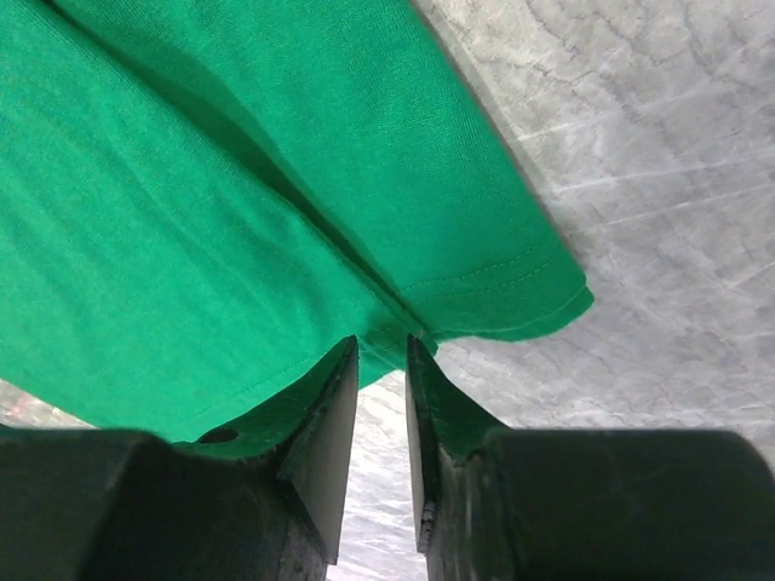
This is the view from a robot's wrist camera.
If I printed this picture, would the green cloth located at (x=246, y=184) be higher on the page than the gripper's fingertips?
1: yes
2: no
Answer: 1: yes
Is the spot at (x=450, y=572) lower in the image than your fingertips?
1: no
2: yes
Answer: 2: yes
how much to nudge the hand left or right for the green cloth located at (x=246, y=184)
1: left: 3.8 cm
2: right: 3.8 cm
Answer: 1: left: 3.8 cm
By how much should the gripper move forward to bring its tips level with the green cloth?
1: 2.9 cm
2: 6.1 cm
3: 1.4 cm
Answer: 1: 2.9 cm
